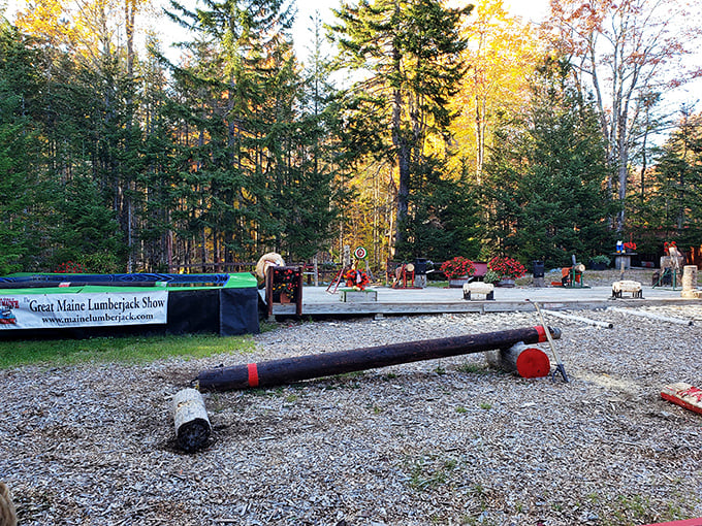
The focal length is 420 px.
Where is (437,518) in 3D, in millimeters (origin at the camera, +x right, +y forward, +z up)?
(425, 2094, -1260)

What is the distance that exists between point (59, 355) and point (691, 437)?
6.35m

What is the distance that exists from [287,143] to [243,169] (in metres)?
2.06

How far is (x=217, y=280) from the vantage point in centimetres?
777

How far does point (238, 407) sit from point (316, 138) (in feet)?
46.7

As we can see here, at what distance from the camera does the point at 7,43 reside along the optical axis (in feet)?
49.1

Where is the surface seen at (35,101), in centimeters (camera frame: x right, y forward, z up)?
(-1198, 1612, 613)

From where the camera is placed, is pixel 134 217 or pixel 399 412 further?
pixel 134 217

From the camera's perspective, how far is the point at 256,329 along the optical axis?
21.8 feet

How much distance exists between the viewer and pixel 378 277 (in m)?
16.8

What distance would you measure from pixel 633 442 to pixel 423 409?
1.46 metres

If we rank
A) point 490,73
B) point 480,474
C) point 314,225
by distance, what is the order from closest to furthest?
point 480,474 < point 314,225 < point 490,73

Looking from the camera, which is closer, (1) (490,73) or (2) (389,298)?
(2) (389,298)

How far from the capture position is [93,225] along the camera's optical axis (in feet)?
43.3

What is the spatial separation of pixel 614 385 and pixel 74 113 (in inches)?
771

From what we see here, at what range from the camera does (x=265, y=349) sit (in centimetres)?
562

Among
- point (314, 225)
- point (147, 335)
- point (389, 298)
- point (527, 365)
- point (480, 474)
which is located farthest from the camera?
point (314, 225)

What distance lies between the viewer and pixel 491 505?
2.19m

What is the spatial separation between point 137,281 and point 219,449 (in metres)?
5.37

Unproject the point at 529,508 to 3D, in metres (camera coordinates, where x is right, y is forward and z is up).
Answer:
(0.91, 2.16, -1.25)

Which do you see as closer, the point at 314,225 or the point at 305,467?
the point at 305,467

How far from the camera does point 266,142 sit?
46.5 feet

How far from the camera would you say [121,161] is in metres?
15.7
